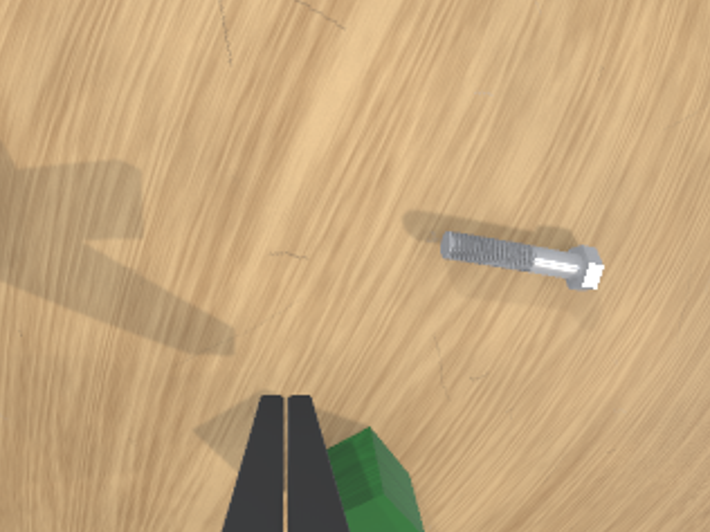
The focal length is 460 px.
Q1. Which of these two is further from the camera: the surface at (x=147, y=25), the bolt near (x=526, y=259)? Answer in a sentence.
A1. Out of the surface at (x=147, y=25) and the bolt near (x=526, y=259), the one further from the camera is the bolt near (x=526, y=259).

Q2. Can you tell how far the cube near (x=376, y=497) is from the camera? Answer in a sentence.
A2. The estimated depth of the cube near (x=376, y=497) from the camera is 4.8 in.

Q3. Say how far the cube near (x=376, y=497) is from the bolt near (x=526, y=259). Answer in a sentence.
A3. Between the cube near (x=376, y=497) and the bolt near (x=526, y=259), the distance is 3.2 in.

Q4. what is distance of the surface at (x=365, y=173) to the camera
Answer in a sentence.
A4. Judging by eye, the surface at (x=365, y=173) is 4.7 in from the camera.

